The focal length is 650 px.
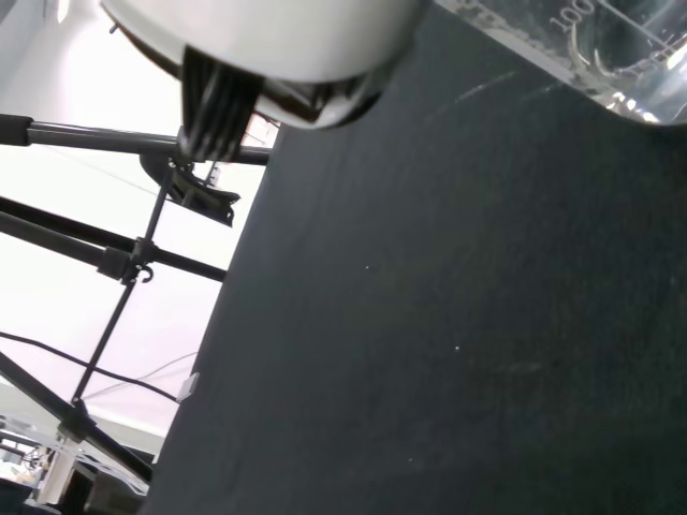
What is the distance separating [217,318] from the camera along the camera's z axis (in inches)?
21.57

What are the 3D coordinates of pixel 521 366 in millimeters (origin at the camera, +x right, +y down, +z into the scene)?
(40, 25, 150)

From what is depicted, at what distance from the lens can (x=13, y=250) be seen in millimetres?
2110

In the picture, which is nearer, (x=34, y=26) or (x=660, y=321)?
(x=660, y=321)

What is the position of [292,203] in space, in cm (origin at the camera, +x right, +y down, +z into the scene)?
(-3.8, -3.9, 46.4)

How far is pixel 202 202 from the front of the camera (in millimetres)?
3424

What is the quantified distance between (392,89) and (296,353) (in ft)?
0.48

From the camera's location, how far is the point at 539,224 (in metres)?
0.17

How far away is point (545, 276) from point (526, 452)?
0.04 meters

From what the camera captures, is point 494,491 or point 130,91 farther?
point 130,91

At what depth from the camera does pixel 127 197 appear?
249.7cm

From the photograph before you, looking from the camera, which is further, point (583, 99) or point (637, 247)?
point (583, 99)

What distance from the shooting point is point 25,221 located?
2.706 ft

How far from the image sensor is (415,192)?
0.835 ft

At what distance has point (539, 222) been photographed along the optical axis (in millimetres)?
167

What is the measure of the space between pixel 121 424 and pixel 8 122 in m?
1.58

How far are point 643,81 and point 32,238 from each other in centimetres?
81.3
